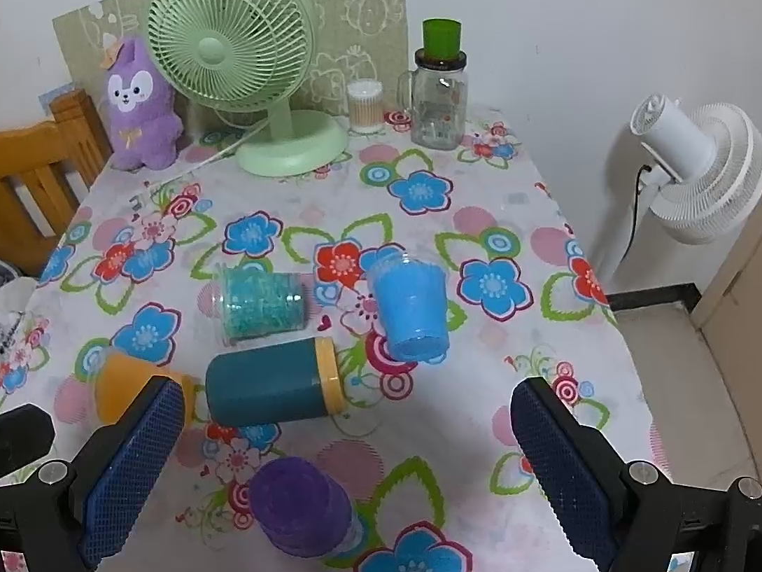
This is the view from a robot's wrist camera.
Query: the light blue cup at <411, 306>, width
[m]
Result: 0.06 metres
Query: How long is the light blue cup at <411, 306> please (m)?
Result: 0.09 metres
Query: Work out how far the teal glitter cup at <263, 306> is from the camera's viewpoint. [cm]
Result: 37 centimetres
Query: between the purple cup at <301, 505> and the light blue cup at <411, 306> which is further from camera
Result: the light blue cup
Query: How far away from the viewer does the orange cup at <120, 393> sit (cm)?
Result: 31 centimetres
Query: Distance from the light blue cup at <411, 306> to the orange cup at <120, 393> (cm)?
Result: 26 centimetres
